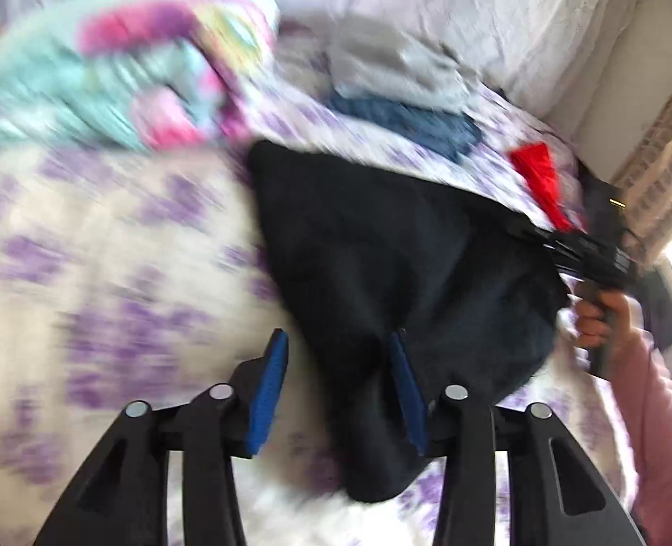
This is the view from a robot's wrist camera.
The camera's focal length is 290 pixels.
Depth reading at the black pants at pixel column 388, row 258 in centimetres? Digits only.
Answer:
17.2
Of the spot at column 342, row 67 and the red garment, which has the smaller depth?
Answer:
spot at column 342, row 67
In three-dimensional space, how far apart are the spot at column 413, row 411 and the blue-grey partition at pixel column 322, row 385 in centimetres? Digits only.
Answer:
No blue-grey partition in view
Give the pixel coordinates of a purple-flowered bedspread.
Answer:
column 104, row 248
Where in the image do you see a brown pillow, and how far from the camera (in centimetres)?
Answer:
No brown pillow in view
